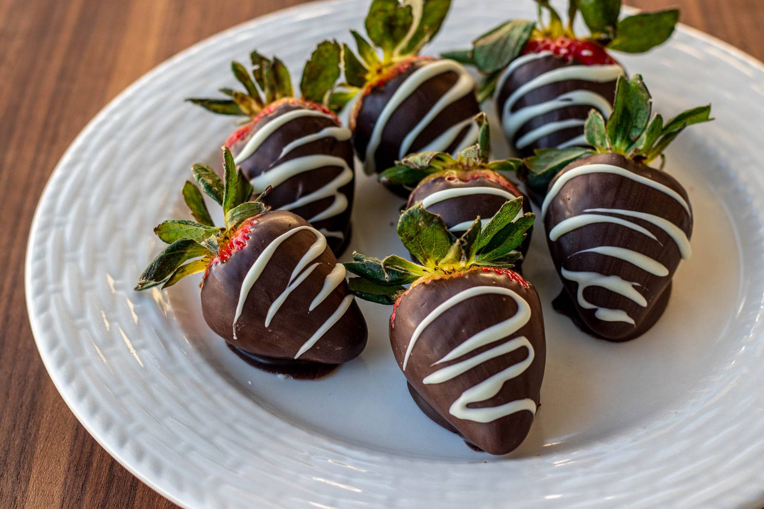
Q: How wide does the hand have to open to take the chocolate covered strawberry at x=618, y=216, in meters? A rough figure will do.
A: I'd estimate 0.03 m.
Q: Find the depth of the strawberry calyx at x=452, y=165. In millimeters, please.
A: That's 255 mm.
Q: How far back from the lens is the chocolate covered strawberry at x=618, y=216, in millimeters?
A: About 240 mm from the camera.
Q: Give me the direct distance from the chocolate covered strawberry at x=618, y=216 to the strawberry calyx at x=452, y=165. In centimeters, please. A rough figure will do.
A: Somewhere around 4 cm.
